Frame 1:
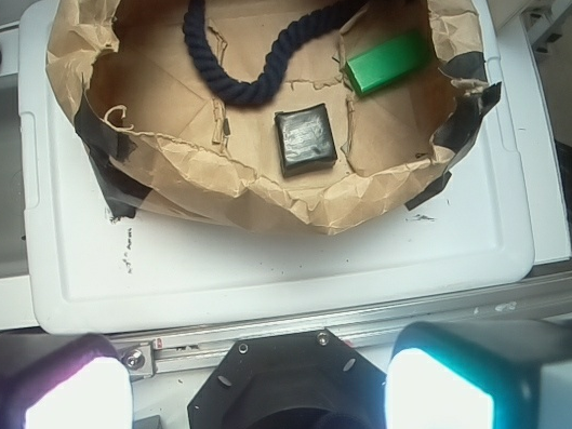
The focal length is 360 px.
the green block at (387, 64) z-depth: 28.7 centimeters
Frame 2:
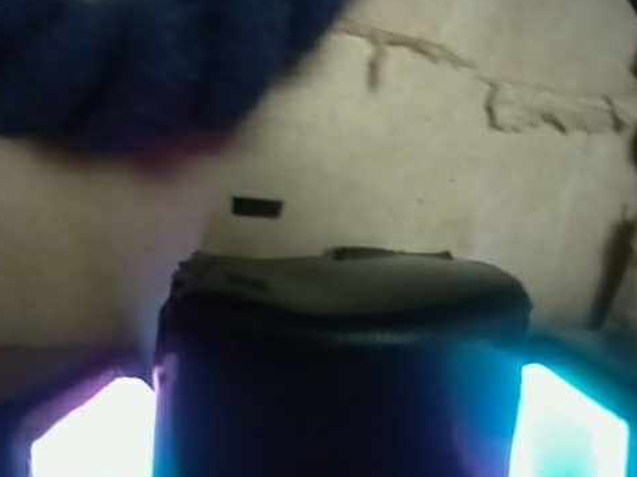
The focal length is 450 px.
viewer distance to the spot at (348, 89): 6.1 centimeters
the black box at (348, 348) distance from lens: 4.6 centimeters
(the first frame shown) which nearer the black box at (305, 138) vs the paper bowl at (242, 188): the paper bowl
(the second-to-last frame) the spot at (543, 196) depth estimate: 30.5 centimeters
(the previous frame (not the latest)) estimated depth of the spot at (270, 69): 28.2 centimeters
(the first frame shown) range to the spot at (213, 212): 18.4 centimeters
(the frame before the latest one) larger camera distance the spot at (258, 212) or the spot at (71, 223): the spot at (71, 223)
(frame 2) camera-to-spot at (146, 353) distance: 6.2 centimeters
